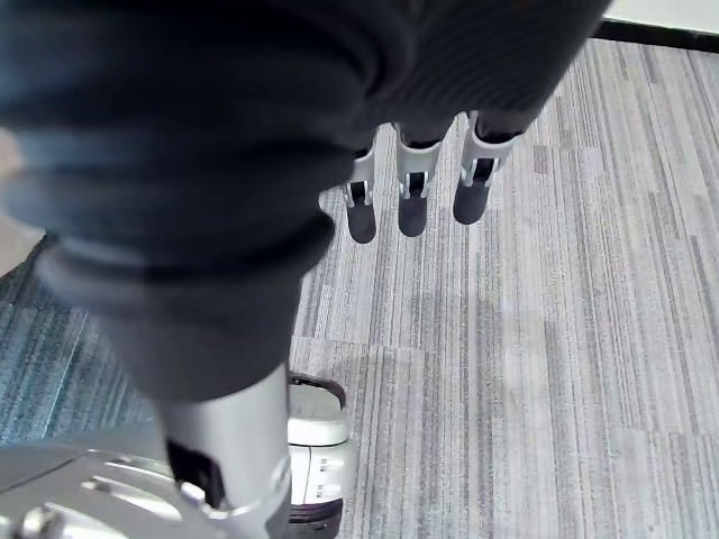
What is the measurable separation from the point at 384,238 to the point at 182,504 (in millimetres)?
538

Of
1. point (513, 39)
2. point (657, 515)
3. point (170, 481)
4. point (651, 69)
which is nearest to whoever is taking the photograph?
point (513, 39)

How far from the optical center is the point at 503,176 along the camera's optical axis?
2.252ft

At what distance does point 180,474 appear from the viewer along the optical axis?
0.110 m

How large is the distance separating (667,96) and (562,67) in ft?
3.297

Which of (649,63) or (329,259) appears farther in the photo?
(649,63)

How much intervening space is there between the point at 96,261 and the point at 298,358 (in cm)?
51.6

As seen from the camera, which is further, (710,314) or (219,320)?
(710,314)

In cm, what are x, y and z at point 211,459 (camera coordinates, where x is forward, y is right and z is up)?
(10.2, -3.7, -4.9)

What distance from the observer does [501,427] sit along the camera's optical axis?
531mm

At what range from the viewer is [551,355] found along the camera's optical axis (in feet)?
1.854

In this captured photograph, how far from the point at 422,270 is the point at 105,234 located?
0.588 meters

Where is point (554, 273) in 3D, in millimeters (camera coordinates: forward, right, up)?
(612, 364, 23)

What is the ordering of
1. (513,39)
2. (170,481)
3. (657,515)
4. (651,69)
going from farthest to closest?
(651,69)
(657,515)
(170,481)
(513,39)

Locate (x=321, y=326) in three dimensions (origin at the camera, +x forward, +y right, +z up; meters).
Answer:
(0.588, -0.034, -0.066)

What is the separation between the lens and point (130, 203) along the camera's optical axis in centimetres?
6.1

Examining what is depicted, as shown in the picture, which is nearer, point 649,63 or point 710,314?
point 710,314

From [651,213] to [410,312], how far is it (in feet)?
1.591

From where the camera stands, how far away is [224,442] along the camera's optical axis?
0.098 meters

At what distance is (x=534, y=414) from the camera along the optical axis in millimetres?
536

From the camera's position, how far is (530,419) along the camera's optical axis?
1.752 ft

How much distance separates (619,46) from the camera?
2.678 ft

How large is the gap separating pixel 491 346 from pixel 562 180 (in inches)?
14.36
